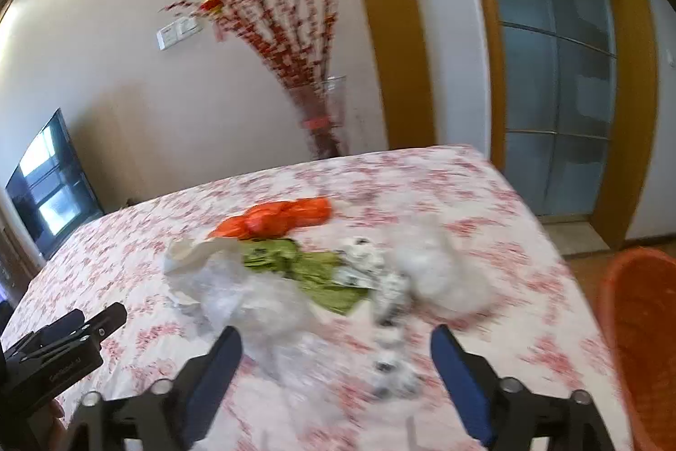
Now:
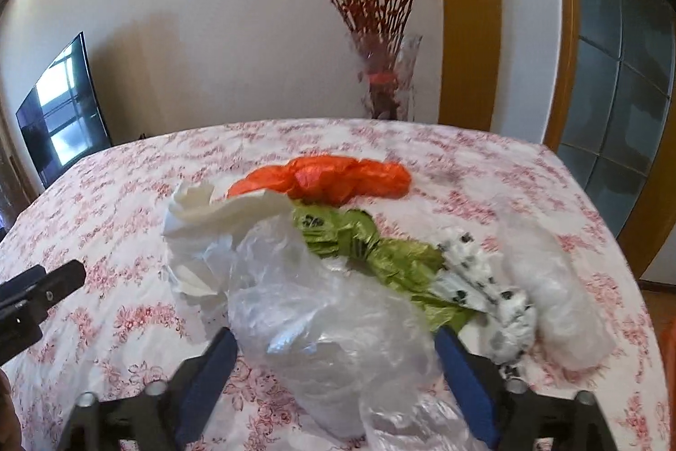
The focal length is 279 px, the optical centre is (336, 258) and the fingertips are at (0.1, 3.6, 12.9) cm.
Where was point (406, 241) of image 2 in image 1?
[320, 253]
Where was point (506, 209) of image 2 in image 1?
[409, 212]
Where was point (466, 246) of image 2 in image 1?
[361, 247]
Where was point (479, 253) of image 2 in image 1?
[373, 250]
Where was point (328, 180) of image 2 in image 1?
[267, 221]
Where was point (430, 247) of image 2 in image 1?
[332, 253]
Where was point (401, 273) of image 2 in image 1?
[313, 274]
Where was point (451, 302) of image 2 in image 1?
[348, 286]
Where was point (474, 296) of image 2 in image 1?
[363, 279]
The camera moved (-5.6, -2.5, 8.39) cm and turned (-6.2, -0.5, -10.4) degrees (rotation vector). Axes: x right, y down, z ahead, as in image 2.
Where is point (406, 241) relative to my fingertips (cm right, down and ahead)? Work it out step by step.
In image 1: (320, 253)
Lens distortion: small
With the camera's turn undone = (320, 253) rotated by (6.2, 0.5, 10.4) degrees = (326, 220)
Shift in x = 326 - 406 = -80 px
Pixels from centre = 326 - 336 = -10 px
Depth = (focal length * move right - pixels from centre * move ahead) / shift = (279 * (-5.6) - (-10) * 8.39) / (-80) = (-1562.4 - (-83.9)) / (-80) = -1478.5 / (-80) = 18.5 cm
Right of the camera = (x - centre x) * depth / focal length = (406 - 336) * 18.5 / 279 = 4.6 cm
Down from the camera = (y - centre y) * depth / focal length = (241 - 258) * 18.5 / 279 = -1.1 cm
Offset = (right, down, depth) - fingertips = (4.6, -1.1, 18.5) - (0.1, 3.6, 12.9) = (4.5, -4.7, 5.6) cm
Would closing now pinch that exact spot? no
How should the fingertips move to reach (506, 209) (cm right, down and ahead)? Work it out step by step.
In image 1: (409, 212)
Lens distortion: too large to triangulate
Depth: about 20.8 cm
Right of the camera: about 14.8 cm
Down from the camera: about -4.2 cm
Offset = (right, down, depth) - fingertips = (14.8, -4.2, 20.8) - (0.1, 3.6, 12.9) = (14.7, -7.8, 7.9) cm
Would closing now pinch that exact spot? no
